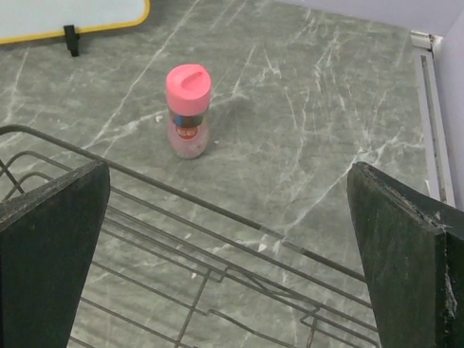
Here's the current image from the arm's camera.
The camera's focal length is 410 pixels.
- Determine the physical width of the small pink bottle @ (187,78).
- 36 mm
- Find the depth of the dish rack @ (201,281).
- 406 mm
